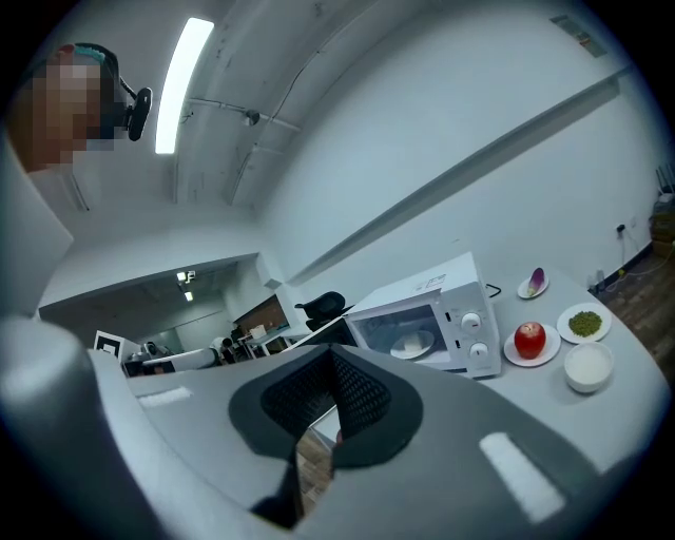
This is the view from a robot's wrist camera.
closer one? pixel (332, 147) / pixel (348, 326) I'd say pixel (348, 326).
Does pixel (442, 196) appear deeper in the image than pixel (363, 324)? Return a boolean. true
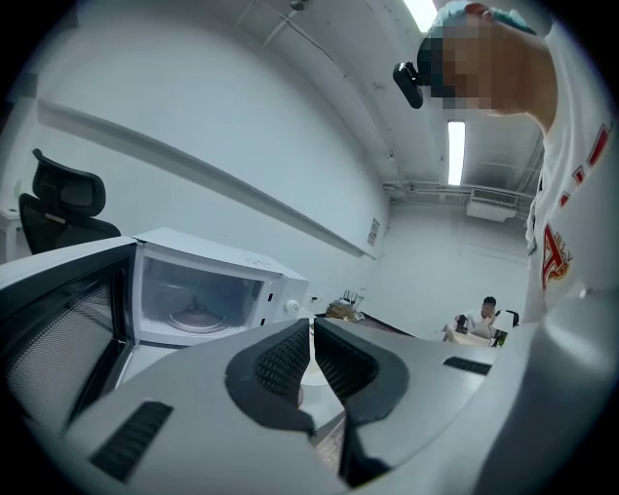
closer one? pixel (362, 256) / pixel (307, 140) I'd say pixel (307, 140).
Does pixel (305, 156) appear deeper in the image than pixel (318, 310)? Return a boolean. false
